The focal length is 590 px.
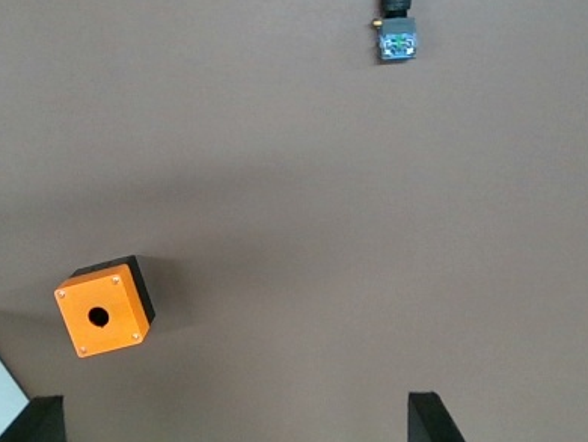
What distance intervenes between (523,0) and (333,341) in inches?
16.17

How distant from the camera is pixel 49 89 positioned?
0.593 meters

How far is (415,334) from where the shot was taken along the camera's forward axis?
66.7 centimetres

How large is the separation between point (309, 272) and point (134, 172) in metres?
0.218

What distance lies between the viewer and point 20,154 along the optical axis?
0.610 metres

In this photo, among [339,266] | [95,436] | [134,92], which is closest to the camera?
[134,92]

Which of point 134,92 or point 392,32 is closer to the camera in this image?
point 392,32

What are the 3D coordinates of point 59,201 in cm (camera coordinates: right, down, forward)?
(-25.5, -2.1, 62.4)

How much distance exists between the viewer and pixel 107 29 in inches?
22.76

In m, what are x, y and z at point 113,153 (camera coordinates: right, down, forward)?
(-0.192, -0.072, 0.611)

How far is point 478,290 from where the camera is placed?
0.654 metres

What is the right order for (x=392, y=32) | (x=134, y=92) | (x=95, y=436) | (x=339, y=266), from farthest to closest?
(x=95, y=436)
(x=339, y=266)
(x=134, y=92)
(x=392, y=32)

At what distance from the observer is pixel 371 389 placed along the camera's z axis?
0.685m

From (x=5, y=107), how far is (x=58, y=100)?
58 mm

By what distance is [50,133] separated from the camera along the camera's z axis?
23.81 inches

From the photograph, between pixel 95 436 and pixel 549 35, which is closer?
pixel 549 35

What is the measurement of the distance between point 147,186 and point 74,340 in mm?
175

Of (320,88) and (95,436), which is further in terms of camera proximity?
(95,436)

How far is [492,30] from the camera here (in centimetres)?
58.2

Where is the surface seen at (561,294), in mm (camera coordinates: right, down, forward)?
(295, 81, 656)

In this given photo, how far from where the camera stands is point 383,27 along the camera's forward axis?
55.8cm

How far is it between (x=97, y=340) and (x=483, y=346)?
422 mm

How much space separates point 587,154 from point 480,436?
0.345 meters
